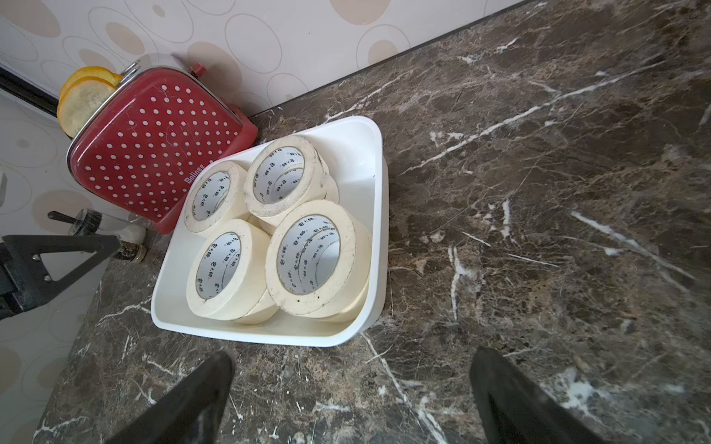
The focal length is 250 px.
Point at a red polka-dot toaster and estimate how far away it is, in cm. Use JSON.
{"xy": [153, 152], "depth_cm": 41.9}
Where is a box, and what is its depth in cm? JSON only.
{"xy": [269, 337], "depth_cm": 24.5}
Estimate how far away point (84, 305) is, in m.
0.628
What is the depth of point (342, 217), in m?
0.255
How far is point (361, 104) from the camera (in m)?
0.422
